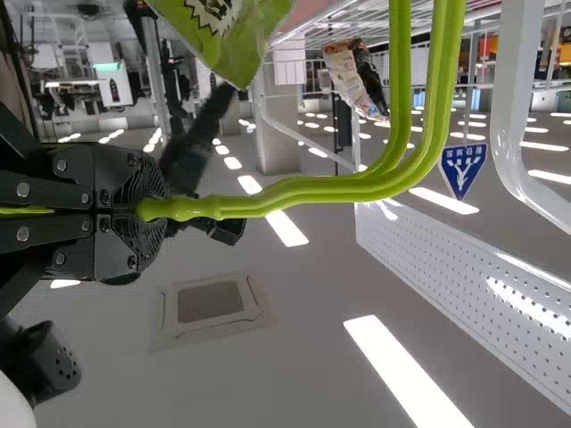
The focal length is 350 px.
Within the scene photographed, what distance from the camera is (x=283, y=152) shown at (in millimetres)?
6011

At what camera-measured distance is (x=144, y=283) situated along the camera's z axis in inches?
116.75

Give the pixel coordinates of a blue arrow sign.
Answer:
(463, 169)

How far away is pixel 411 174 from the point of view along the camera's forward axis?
0.146 meters
